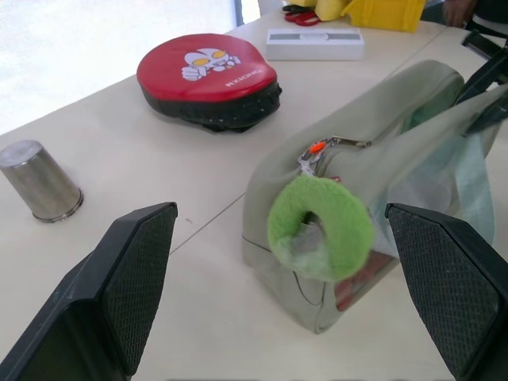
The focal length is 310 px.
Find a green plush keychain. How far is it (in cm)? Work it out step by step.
Location: (337, 252)
Opposite edges: (273, 205), (368, 253)
Apparent span = sqrt((368 - 273)**2 + (253 - 205)**2) = 106 px
True span ~ 6.3 cm
Distance = focal length * true span / apparent span = 310 * 6.3 / 106 = 18.4 cm
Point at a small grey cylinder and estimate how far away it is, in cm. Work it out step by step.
Location: (50, 194)
Opposite edges: (13, 144), (66, 216)
Apparent span = sqrt((66 - 13)**2 + (216 - 144)**2) = 89 px
True span ~ 9.8 cm
Distance = focal length * true span / apparent span = 310 * 9.8 / 89 = 34.1 cm
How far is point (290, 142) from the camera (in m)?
0.23
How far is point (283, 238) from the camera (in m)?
0.19
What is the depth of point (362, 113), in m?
0.24
